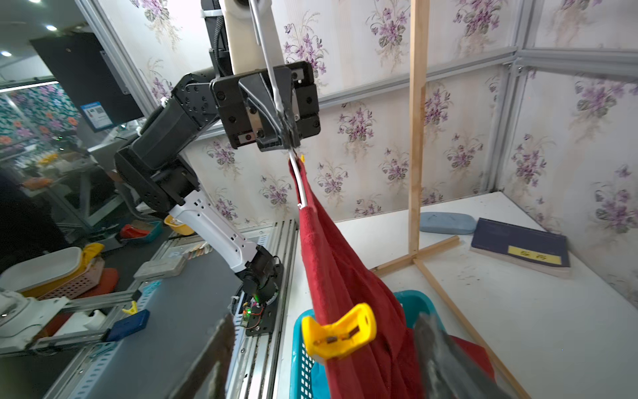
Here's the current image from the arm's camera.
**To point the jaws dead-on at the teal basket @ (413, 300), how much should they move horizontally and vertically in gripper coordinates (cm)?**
Move 17.3 centimeters to the right and 26.6 centimeters down.

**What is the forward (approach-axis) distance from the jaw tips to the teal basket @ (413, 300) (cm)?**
Roughly 24.1 centimeters.

